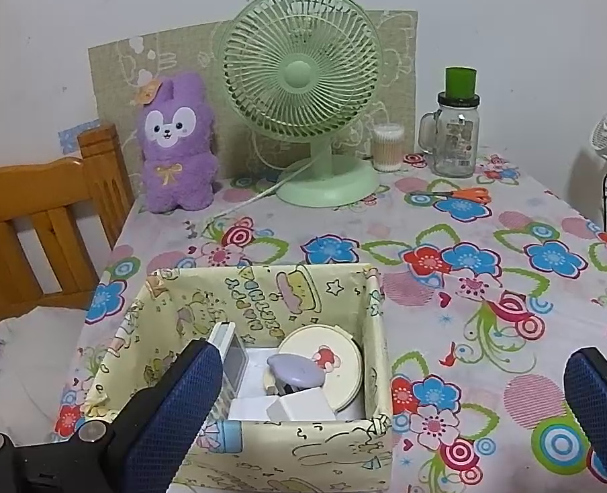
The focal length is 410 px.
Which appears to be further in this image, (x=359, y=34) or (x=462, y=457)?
(x=359, y=34)

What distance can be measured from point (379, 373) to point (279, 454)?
3.03 inches

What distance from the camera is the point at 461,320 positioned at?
390 mm

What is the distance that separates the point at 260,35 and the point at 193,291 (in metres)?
0.32

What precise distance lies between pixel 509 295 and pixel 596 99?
28.36 inches

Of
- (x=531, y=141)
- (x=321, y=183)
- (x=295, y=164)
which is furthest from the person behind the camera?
(x=531, y=141)

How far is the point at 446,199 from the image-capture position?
60.5 cm

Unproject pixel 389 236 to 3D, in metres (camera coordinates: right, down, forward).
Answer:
(0.112, -0.013, 0.536)

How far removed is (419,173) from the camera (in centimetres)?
69.4

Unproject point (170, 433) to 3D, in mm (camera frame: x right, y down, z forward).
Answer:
(-34, 44, 89)

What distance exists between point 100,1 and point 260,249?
0.52m

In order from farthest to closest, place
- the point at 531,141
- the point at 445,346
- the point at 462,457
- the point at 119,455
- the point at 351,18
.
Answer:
the point at 531,141, the point at 351,18, the point at 445,346, the point at 462,457, the point at 119,455

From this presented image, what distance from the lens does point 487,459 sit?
0.26 m

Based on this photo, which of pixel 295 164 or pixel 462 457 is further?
pixel 295 164

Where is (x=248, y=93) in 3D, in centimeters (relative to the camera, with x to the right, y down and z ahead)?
(-7.7, -19.7, 51.1)

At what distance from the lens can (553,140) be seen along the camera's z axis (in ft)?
2.65

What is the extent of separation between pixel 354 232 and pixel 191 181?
278 millimetres

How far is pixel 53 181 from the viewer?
665 mm

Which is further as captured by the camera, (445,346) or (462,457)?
(445,346)

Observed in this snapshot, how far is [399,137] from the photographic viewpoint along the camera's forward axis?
0.68 m

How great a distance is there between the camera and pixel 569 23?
65.6cm

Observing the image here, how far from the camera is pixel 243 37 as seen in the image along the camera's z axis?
1.546ft

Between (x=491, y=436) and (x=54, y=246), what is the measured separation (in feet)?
2.67
